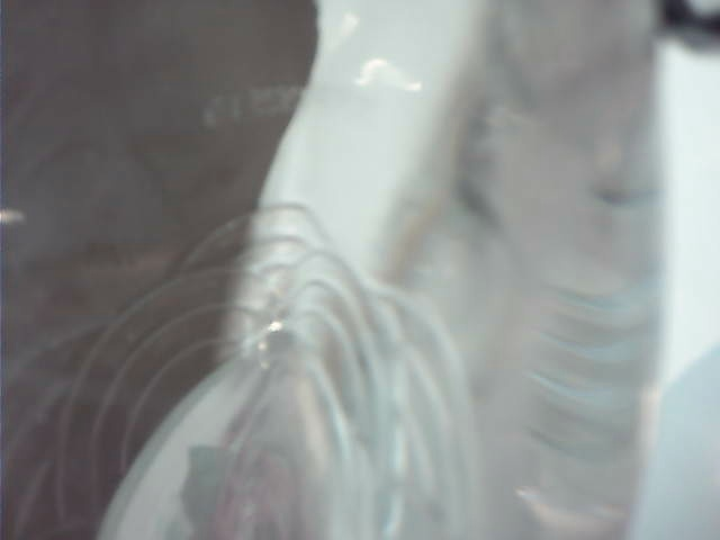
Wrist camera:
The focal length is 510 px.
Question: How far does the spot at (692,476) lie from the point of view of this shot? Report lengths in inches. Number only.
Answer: 5.7

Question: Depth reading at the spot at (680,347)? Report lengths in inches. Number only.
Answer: 6.0

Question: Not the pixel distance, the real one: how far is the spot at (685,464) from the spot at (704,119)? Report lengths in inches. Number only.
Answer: 3.9

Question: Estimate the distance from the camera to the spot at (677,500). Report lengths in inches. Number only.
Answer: 5.9

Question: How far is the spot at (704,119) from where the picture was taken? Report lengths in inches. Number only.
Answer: 5.8

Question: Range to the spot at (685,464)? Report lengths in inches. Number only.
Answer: 5.8

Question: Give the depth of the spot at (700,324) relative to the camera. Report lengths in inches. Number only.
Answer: 5.7

